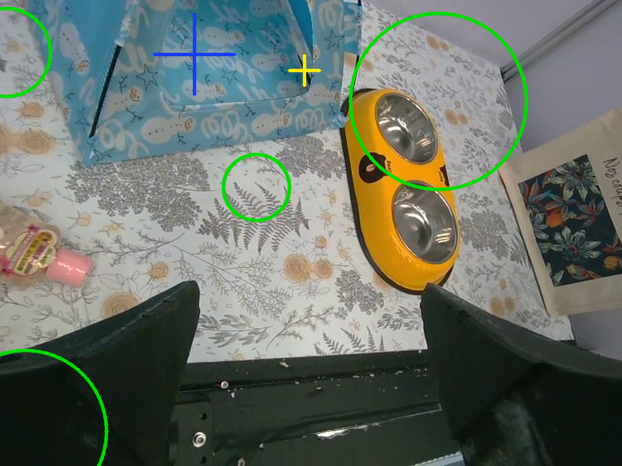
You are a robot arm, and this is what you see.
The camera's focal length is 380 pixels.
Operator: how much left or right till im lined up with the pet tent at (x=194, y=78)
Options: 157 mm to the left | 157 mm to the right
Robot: 157 mm to the left
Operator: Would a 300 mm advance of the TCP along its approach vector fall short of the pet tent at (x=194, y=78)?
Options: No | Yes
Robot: Yes
